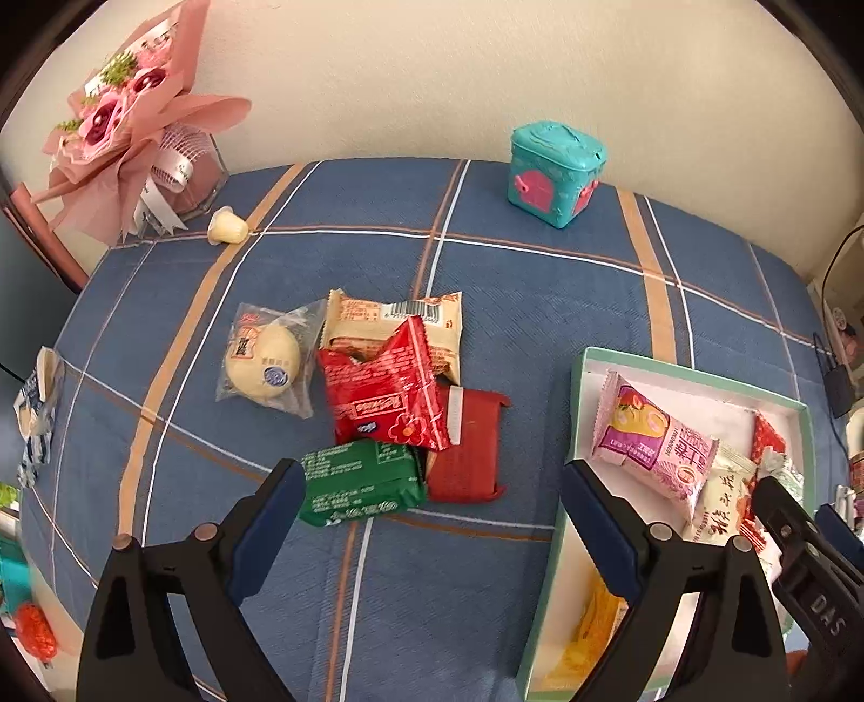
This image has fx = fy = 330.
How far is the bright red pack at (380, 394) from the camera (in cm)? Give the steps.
True size ≈ 5.8 cm
Edges: (330, 406), (435, 381)
Apparent size = √((435 − 330)² + (406 − 381)²) = 108 px
Distance from the camera = focal length × true size ÷ apparent size = 330 × 5.8 ÷ 108 = 17.7 cm
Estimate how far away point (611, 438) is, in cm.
17.3
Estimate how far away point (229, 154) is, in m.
0.38
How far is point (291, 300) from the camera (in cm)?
26.3
